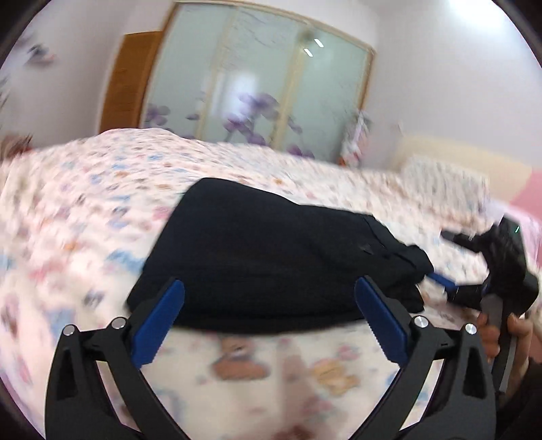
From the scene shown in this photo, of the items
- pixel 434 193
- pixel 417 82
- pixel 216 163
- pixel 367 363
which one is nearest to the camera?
pixel 367 363

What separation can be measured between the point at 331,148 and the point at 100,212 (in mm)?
2477

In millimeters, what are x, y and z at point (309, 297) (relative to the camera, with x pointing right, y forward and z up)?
(31, 157, -62)

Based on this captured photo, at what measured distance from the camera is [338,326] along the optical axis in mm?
155

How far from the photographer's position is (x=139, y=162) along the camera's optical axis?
0.487 meters

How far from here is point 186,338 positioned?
112 mm

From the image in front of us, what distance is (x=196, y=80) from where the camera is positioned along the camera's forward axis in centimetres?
180.5

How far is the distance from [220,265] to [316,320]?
0.089 metres

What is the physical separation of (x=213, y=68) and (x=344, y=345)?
2508mm

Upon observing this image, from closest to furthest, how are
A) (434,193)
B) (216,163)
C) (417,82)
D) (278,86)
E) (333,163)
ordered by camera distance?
(216,163) < (434,193) < (417,82) < (278,86) < (333,163)

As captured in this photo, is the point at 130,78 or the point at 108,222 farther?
the point at 130,78

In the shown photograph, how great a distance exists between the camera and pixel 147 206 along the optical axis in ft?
0.880

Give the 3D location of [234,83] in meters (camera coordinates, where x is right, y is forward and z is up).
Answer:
(-0.399, 1.886, 1.494)

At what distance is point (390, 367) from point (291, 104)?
2419 mm

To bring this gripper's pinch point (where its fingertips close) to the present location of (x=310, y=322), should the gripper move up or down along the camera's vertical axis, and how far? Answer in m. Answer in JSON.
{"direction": "down", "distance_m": 0.046}

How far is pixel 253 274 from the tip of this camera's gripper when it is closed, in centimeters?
3.5

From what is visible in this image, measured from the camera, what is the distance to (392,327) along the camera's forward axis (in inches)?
2.54

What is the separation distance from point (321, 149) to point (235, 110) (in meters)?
1.097

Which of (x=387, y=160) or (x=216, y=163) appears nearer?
(x=216, y=163)

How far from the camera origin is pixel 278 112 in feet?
6.872

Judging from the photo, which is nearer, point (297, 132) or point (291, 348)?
point (291, 348)

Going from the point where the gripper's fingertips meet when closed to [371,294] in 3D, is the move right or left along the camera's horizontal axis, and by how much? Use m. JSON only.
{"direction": "right", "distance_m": 0.049}

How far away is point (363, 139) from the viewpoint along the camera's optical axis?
6.632 feet

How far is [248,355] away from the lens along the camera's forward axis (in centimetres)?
11.4

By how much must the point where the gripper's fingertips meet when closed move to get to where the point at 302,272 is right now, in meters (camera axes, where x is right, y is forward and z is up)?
(0.028, 0.049, -0.012)

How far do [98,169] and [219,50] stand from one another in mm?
2184

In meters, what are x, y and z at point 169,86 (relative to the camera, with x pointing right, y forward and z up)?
(-1.137, 1.781, 1.511)
